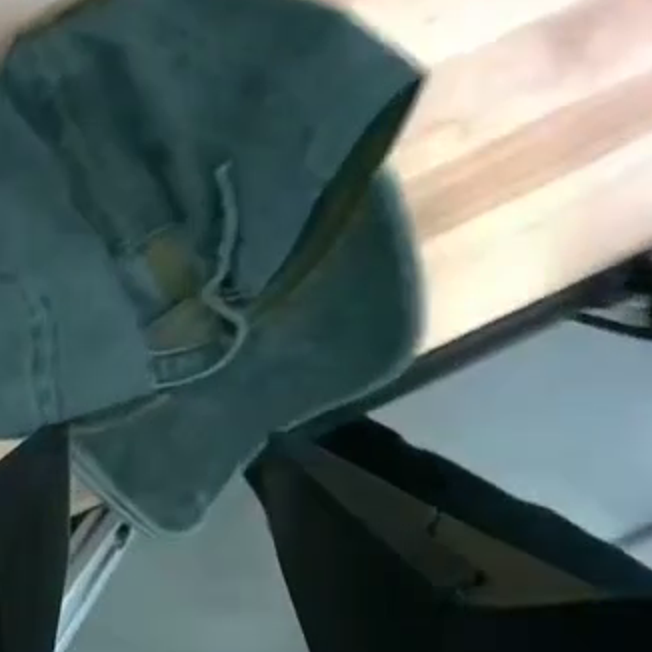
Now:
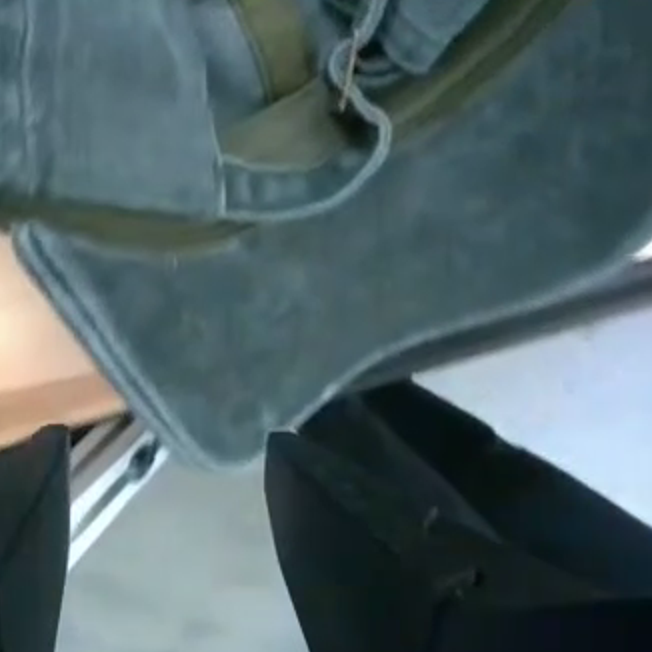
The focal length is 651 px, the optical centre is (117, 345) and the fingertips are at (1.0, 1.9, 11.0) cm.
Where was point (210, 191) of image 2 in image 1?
[147, 379]
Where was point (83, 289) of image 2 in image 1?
[84, 456]
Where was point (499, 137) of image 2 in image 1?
[312, 311]
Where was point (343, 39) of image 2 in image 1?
[209, 277]
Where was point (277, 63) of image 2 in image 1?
[173, 285]
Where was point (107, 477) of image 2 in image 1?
[100, 551]
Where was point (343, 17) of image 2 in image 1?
[208, 256]
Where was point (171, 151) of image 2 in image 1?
[121, 367]
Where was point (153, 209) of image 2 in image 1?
[117, 403]
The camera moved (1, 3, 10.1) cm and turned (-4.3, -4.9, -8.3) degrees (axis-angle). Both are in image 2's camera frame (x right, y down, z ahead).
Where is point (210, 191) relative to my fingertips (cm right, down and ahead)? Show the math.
In image 1: (147, 379)
Lens distortion: small
With the camera's turn undone = (147, 379) rotated by (4.3, 4.9, 8.3) degrees = (201, 338)
Parallax in y = 338 - 191 = 147 px
Pixels from centre = 338 - 345 = -7 px
Depth = (focal length * move down - pixels from centre * move ahead) / parallax = (651 * 3 - (-7) * 10.1) / 147 = (1953 - (-70.7)) / 147 = 2023.7 / 147 = 13.8 cm
Right of the camera = (x - centre x) * depth / focal length = (210 - 117) * 13.8 / 651 = 2.0 cm
Down from the camera = (y - centre y) * depth / focal length = (191 - 345) * 13.8 / 651 = -3.3 cm
From the fingertips = (right, down, depth) - fingertips = (2.0, -3.3, 13.8) - (1.0, 1.9, 11.0) = (1.0, -5.2, 2.8) cm
Between the fingers? no
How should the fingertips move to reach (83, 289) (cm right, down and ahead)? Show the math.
In image 1: (84, 456)
Lens distortion: small
With the camera's turn undone = (84, 456) rotated by (4.3, 4.9, 8.3) degrees = (128, 404)
Parallax in y = 404 - 289 = 115 px
Pixels from centre = 404 - 345 = 59 px
Depth = (focal length * move down - pixels from centre * move ahead) / parallax = (651 * 3 - 59 * 10.1) / 115 = (1953 - 595.9) / 115 = 1357.1 / 115 = 11.8 cm
Right of the camera = (x - centre x) * depth / focal length = (83 - 117) * 11.8 / 651 = -0.6 cm
Down from the camera = (y - centre y) * depth / focal length = (289 - 345) * 11.8 / 651 = -1.0 cm
From the fingertips = (right, down, depth) - fingertips = (-0.6, -1.0, 11.8) - (1.0, 1.9, 11.0) = (-1.6, -2.9, 0.8) cm
Between the fingers? no
